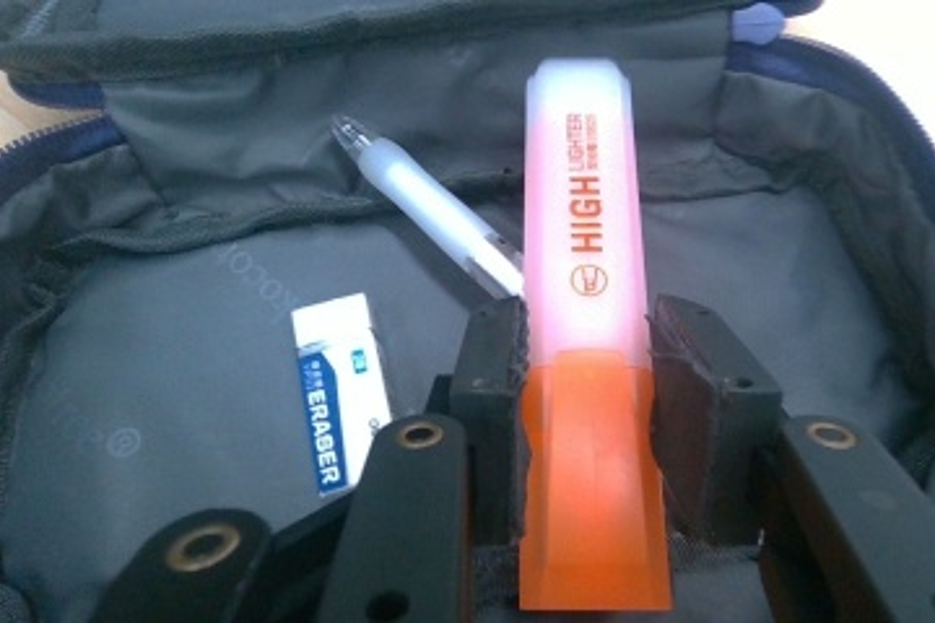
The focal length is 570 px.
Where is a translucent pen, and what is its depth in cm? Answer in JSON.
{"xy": [432, 206], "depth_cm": 13.0}
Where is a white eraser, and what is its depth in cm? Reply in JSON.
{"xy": [338, 390], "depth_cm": 12.1}
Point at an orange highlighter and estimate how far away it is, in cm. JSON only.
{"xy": [580, 260], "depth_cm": 9.2}
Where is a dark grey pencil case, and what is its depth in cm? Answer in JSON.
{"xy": [185, 390], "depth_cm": 12.8}
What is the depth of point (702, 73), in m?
0.145
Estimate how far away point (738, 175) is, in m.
0.157
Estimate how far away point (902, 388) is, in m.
0.130
